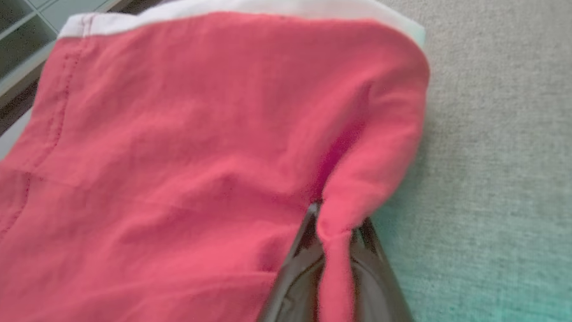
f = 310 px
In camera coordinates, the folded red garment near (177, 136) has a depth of four inches.
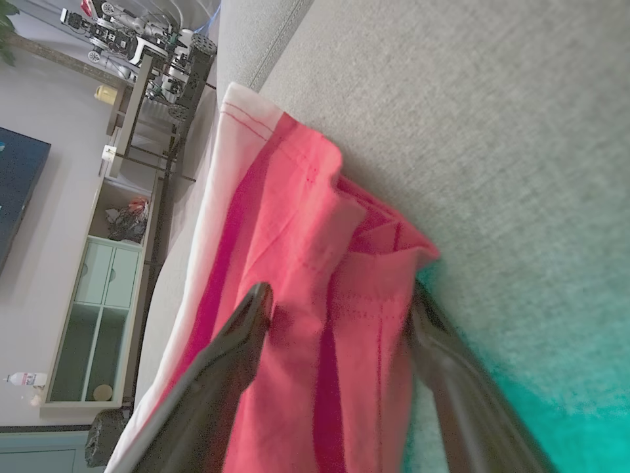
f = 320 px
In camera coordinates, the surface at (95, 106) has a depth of one hundred nineteen inches.
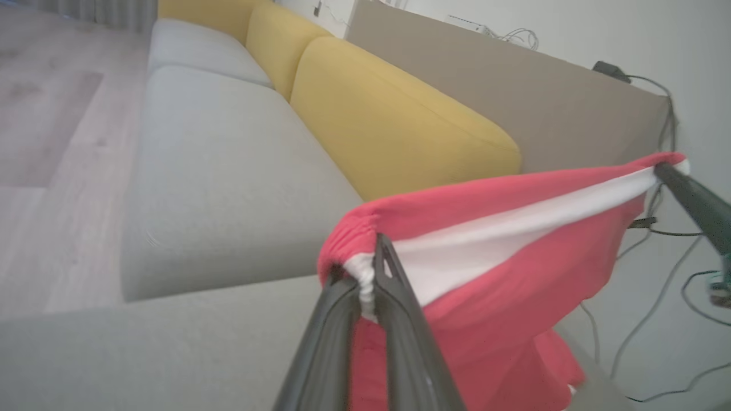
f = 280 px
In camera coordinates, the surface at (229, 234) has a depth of twenty-one inches.
